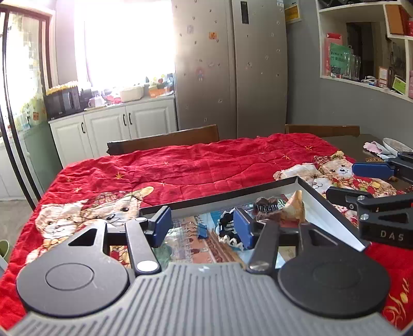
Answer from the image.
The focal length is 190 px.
Q1. Not the pixel distance, the real one: how far is the fridge at (232, 65) from the red quilt at (206, 165)? In centimetres, please.
A1. ~109.3cm

Q2. Not the pixel distance, the real one: how far is the surface at (147, 143) from the blue binder clip at (203, 231)? In centimetres, please.
A2. ~55.5cm

Q3. Not the pixel distance, the real one: how far is the gold foil wrapper at (294, 206) from the black-rimmed tray at (219, 198)? In centimetres, please.
A3. ~13.4cm

Q4. Not the pixel distance, the real one: how far is the surface at (56, 120) from the surface at (251, 148)? In centimetres, please.
A4. ~192.9cm

Q5. Not the pixel distance, the real one: how far is the surface at (189, 174) from the surface at (145, 67)? In centimetres, please.
A5. ~189.8cm

Q6. Not the pixel distance, the real one: how far is the surface at (236, 123) from the surface at (151, 78)? In centimetres, please.
A6. ~101.2cm

Q7. Is the gold foil wrapper at (294, 206) farther from the camera than the surface at (147, 143), or is it the other way around?
A7. the surface at (147, 143)

Q8. how much farther is the fridge at (232, 65) compared to the blue binder clip at (203, 231)
In centimetres, please.
A8. ~98.9cm

